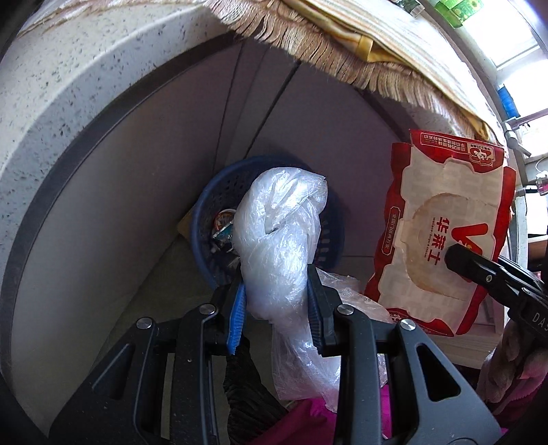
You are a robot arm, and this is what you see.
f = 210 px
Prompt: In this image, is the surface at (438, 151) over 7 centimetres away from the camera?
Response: yes

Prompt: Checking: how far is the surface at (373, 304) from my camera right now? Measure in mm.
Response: about 111 millimetres

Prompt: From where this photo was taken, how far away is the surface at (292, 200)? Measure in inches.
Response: about 4.8 inches

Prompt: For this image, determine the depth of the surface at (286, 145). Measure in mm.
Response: about 325 millimetres

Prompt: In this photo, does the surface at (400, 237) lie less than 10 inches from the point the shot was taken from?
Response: yes

